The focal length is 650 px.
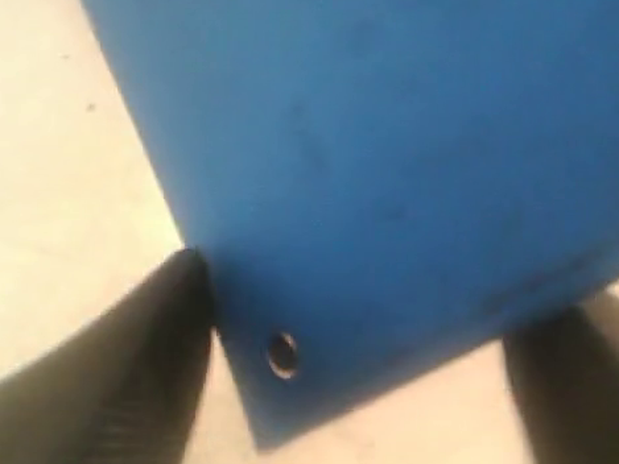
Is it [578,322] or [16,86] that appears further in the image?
[16,86]

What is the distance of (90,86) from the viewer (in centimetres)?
16.3

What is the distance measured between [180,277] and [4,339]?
6.9cm

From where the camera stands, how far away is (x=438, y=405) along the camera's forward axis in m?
0.142

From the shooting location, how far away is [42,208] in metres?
0.161

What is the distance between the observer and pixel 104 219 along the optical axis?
6.24 inches

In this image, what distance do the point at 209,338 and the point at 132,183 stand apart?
53mm

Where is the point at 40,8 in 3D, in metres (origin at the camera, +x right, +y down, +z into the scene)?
(-0.069, -0.057, 0.168)

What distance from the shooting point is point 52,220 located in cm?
16.0

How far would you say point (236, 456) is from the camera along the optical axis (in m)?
0.147

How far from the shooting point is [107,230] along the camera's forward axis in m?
0.158

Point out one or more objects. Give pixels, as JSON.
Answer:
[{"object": "binder", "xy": [433, 107]}]

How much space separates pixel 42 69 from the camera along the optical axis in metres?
0.166

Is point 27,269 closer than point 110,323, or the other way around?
point 110,323

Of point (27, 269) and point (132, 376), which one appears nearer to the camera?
point (132, 376)

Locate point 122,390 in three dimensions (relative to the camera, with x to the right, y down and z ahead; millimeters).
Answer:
(-23, 19, 83)

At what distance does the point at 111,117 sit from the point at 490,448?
115mm

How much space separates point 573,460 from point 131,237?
111 millimetres
